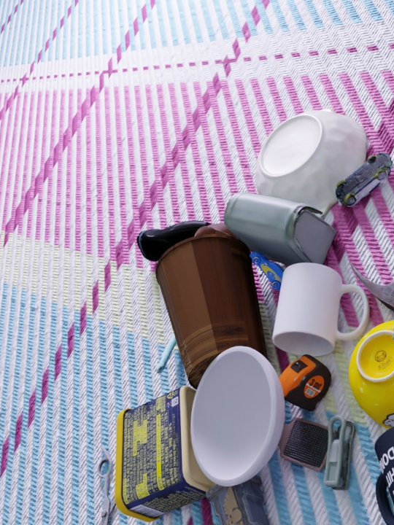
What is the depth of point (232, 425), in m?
0.720
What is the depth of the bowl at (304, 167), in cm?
96.8
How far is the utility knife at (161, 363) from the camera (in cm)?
90.6
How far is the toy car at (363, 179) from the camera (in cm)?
89.0
